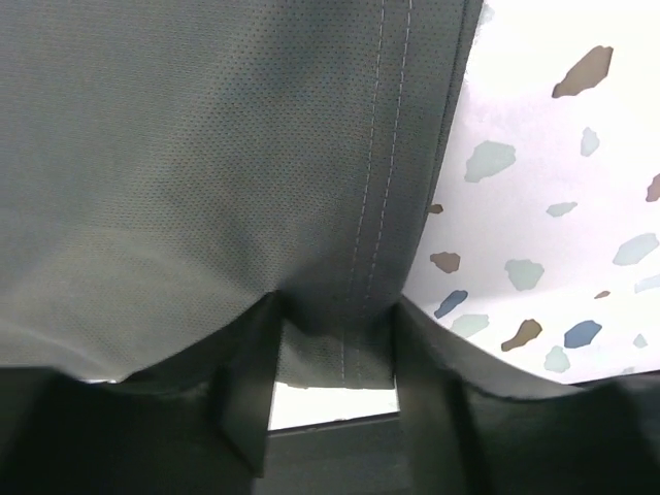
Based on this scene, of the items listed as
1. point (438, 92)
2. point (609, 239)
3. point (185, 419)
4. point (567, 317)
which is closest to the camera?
point (185, 419)

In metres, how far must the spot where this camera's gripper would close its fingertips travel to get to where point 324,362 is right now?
0.026

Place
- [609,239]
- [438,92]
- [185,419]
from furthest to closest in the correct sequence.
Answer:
1. [609,239]
2. [438,92]
3. [185,419]

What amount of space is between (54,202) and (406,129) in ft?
0.380

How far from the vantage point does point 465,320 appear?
0.512 feet

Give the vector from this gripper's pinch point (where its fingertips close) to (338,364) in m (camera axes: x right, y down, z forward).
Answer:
(0.002, 0.025, 0.007)

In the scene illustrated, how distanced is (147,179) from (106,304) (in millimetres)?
60

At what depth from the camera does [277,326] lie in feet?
0.453

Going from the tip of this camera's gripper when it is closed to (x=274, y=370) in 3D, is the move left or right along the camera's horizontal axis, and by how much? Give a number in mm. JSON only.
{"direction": "left", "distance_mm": 20}

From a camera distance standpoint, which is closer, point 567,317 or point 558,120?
point 558,120

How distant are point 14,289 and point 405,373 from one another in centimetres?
14.9

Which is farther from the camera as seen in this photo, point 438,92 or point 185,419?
point 438,92

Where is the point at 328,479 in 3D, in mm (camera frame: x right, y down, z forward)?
(-6, 129, 231)

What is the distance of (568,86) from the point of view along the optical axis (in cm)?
10.5

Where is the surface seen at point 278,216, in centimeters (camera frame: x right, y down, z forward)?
(-1.9, -1.2, 12.7)

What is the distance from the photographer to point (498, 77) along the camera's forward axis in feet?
0.344

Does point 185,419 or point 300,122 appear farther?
point 300,122

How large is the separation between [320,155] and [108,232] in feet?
0.258

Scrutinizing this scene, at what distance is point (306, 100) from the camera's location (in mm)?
107

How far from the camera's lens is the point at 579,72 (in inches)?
4.04

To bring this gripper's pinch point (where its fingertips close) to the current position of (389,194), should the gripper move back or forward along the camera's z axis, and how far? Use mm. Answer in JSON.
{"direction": "back", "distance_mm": 31}

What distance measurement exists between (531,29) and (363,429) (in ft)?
0.594

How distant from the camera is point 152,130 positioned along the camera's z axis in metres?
0.116

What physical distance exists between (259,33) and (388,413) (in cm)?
16.8

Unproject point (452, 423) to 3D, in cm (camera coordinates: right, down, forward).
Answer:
(2.0, 3.0, 7.1)

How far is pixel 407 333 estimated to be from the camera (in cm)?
11.4

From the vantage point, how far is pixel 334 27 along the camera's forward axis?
96 mm
